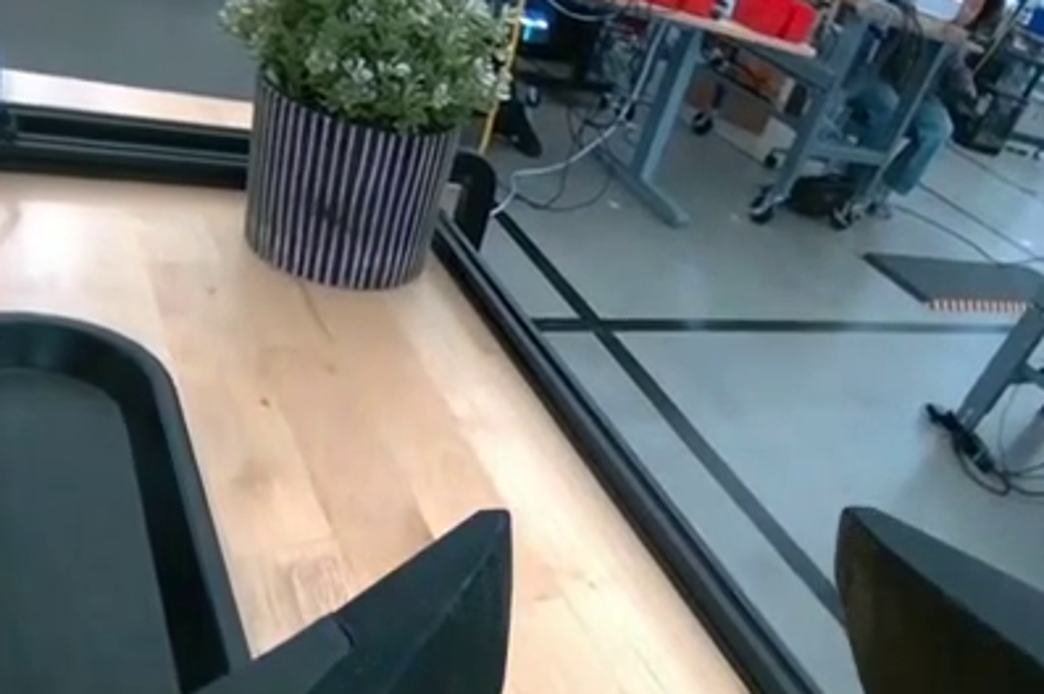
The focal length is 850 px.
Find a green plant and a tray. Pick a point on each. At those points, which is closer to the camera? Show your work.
Green plant: at (372, 32), depth ≈ 48.3 cm
Tray: at (35, 579), depth ≈ 32.7 cm
Depths: 32.7 < 48.3
Closer to the camera: tray
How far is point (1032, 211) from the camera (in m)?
4.896
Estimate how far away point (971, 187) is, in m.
5.202
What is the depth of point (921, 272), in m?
3.996
